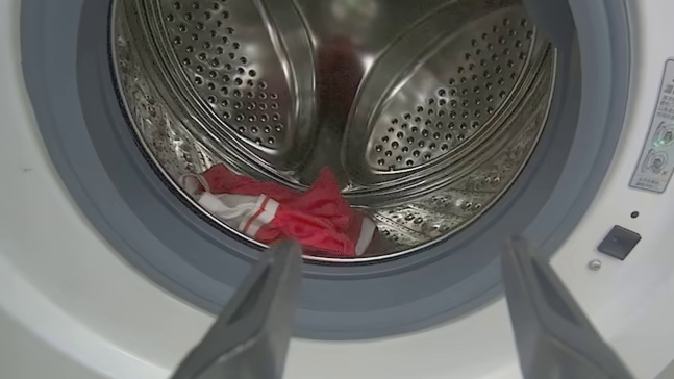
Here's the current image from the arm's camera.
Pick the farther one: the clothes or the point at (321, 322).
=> The clothes is more distant.
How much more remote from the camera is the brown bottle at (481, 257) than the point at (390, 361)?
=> I'd need a view that shows the brown bottle, and this one doesn't.
